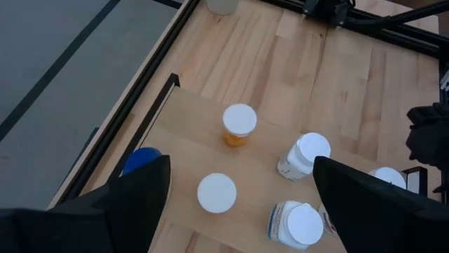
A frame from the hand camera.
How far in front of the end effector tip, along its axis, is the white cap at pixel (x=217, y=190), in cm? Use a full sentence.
Looking down the gripper's axis, the fingertips are behind the white cap at pixel (x=217, y=190) by 12.6 centimetres.

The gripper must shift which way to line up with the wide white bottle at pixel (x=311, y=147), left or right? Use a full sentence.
For alignment with the wide white bottle at pixel (x=311, y=147), the direction of travel is right.

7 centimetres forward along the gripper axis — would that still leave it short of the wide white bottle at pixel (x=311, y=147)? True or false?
True

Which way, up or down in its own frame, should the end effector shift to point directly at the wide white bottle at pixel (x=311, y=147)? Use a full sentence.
To aim directly at the wide white bottle at pixel (x=311, y=147), the end effector must shift, in its own frame, down.

